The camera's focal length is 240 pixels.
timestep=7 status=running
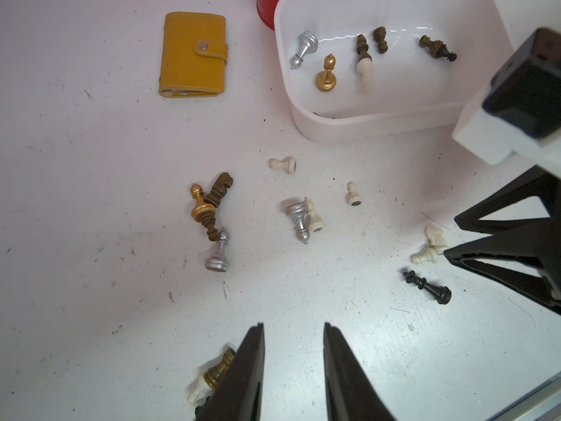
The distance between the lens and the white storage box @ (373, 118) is 215 mm.
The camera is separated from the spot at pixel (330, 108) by 289 mm.
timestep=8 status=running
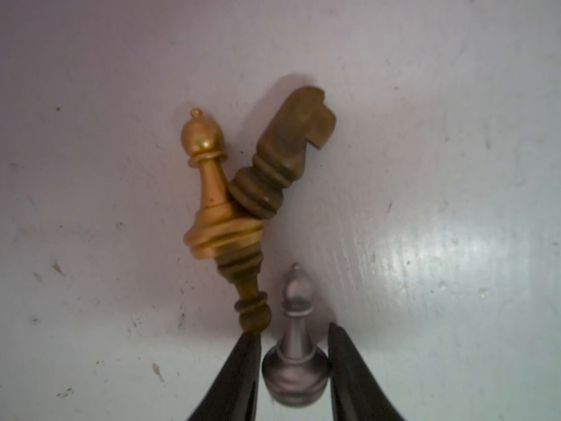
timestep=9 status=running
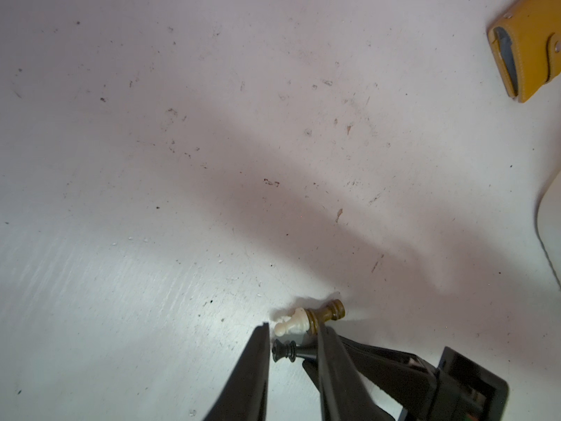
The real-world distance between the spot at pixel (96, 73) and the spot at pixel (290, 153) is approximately 117 mm.
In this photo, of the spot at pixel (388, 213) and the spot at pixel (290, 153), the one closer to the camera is the spot at pixel (290, 153).
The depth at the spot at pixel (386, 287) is 203 mm.
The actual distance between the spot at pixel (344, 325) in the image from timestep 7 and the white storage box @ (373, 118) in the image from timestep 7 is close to 195 mm.
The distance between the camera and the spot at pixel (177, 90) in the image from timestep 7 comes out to 288 mm.
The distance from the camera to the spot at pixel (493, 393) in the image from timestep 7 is 227 mm.
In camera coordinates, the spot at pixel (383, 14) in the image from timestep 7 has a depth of 285 mm.
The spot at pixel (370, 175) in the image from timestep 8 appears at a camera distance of 77 mm.
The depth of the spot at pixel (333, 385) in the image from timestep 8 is 85 mm.
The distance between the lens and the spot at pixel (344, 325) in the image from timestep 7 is 243 mm.
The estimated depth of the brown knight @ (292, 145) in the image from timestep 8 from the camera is 66 mm.
